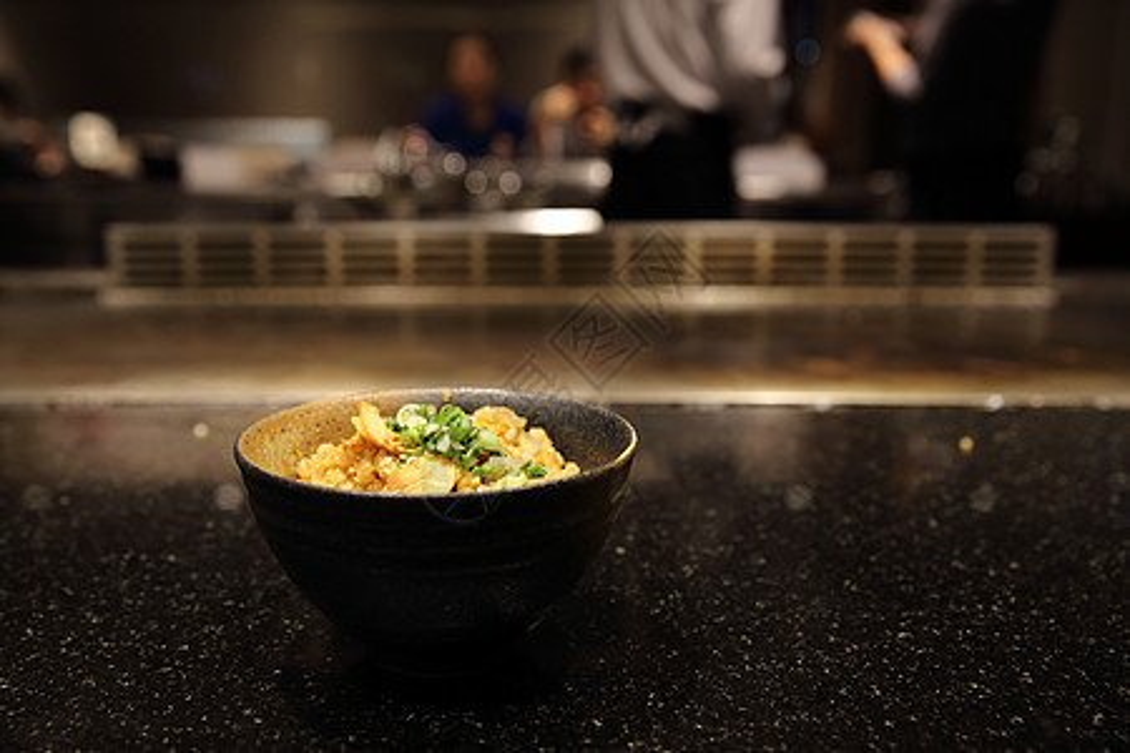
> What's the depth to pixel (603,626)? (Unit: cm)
51.4 centimeters
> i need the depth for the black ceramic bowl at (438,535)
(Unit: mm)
424 millimeters
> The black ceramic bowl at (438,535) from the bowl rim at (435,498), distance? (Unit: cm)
1.3 centimeters
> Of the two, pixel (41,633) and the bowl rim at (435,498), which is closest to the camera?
The bowl rim at (435,498)
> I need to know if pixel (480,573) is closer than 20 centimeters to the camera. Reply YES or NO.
NO
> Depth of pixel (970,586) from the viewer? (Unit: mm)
556 millimeters
